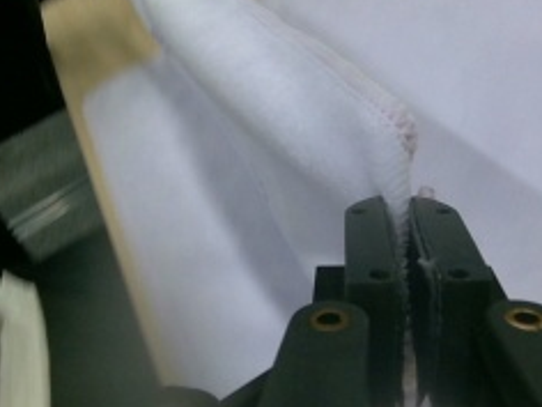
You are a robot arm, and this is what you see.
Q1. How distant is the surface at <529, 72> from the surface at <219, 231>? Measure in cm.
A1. 19.7 cm

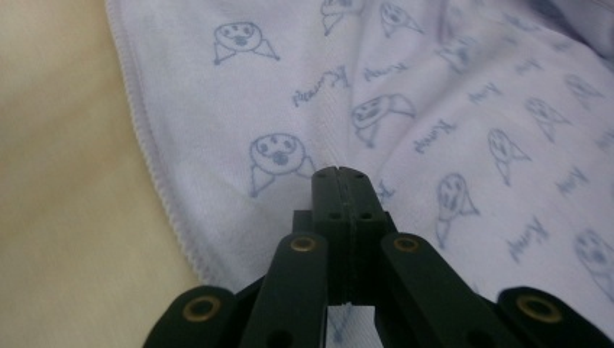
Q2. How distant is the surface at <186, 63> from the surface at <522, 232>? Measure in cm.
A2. 17.3 cm

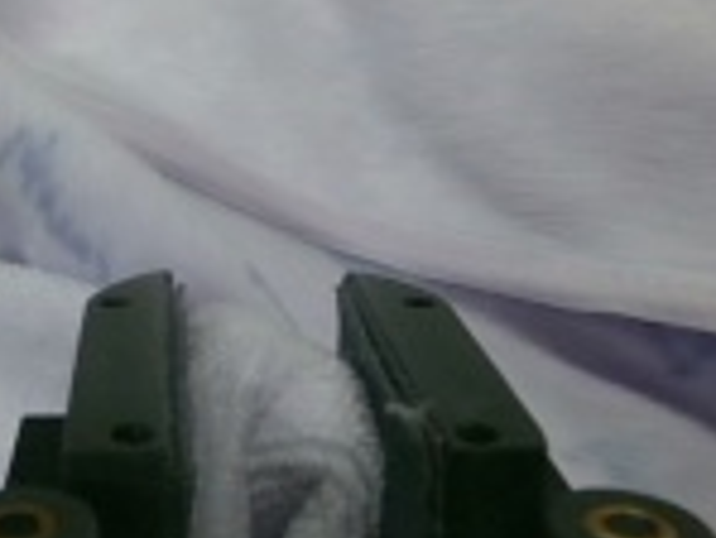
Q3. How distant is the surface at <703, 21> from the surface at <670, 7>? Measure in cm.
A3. 0.5 cm

